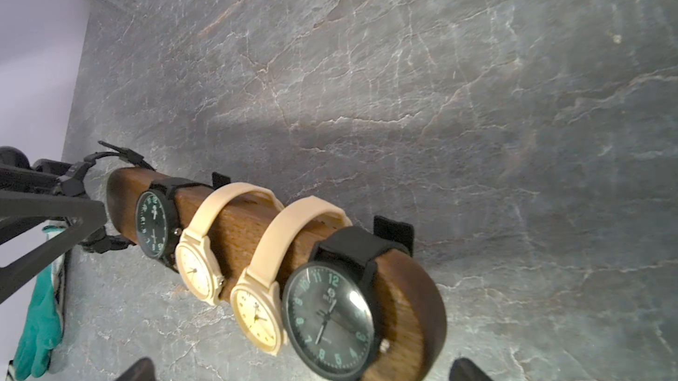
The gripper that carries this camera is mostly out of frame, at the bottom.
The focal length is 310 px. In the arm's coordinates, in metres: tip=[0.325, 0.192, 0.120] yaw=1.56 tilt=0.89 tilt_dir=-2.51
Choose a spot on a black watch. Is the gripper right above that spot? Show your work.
Black watch: pixel (330, 302)
Going straight down, the gripper lands at: (331, 365)
Offset right in the picture ≈ 0.002 m
Offset up in the picture ≈ 0.020 m
Picture right, in the arm's axes = (cos(yaw), sin(yaw)) = (cos(1.56), sin(1.56)) = (0.011, 1.000)
Picture up, in the arm's axes = (-sin(yaw), cos(yaw)) = (-1.000, 0.011)
Move = offset right · picture right + offset up · picture up = 0.002 · (0.011, 1.000) + 0.020 · (-1.000, 0.011) = (-0.020, 0.002) m
New position = tip + move = (0.325, 0.192) + (-0.020, 0.002) = (0.305, 0.194) m
Length of the move = √((-0.020)² + 0.002²) = 0.02010 m
Lined up (within 0.02 m)? 0.02010 ≥ 0.02, so no
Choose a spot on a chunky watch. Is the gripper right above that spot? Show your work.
Chunky watch: pixel (197, 261)
Going straight down, the gripper lands at: (331, 365)
Offset right in the picture ≈ -0.075 m
Offset up in the picture ≈ 0.034 m
Picture right, in the arm's axes = (cos(yaw), sin(yaw)) = (cos(1.56), sin(1.56)) = (0.011, 1.000)
Picture up, in the arm's axes = (-sin(yaw), cos(yaw)) = (-1.000, 0.011)
Move = offset right · picture right + offset up · picture up = -0.075 · (0.011, 1.000) + 0.034 · (-1.000, 0.011) = (-0.035, -0.075) m
New position = tip + move = (0.325, 0.192) + (-0.035, -0.075) = (0.290, 0.117) m
Length of the move = √((-0.035)² + (-0.075)²) = 0.083 m
Lined up (within 0.02 m)? 0.083 ≥ 0.02, so no
